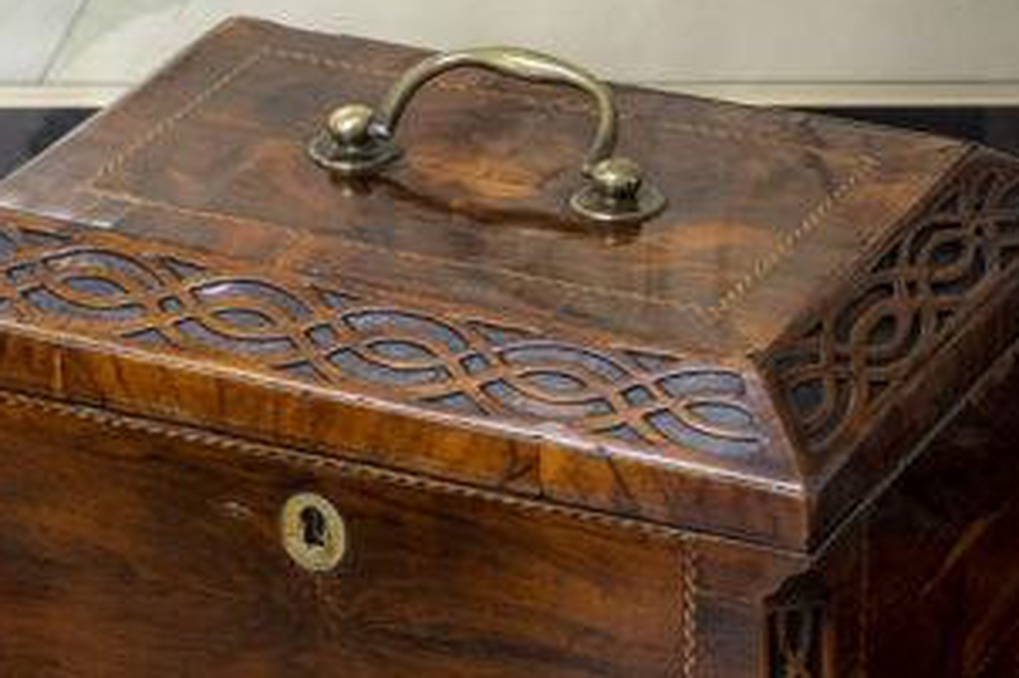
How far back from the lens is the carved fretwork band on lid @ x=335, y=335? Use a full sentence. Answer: The carved fretwork band on lid @ x=335, y=335 has a depth from the camera of 39.9 in.
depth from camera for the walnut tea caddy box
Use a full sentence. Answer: The depth at the walnut tea caddy box is 39.2 in.
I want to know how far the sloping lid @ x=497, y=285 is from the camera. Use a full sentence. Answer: The sloping lid @ x=497, y=285 appears at a camera distance of 40.3 in.
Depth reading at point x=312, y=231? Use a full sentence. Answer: Along the camera's viewing axis, point x=312, y=231 is 41.2 in out.
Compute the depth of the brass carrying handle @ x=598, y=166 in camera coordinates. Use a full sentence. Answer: The brass carrying handle @ x=598, y=166 sits 41.2 in from the camera.
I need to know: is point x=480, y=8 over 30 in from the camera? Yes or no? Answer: Yes
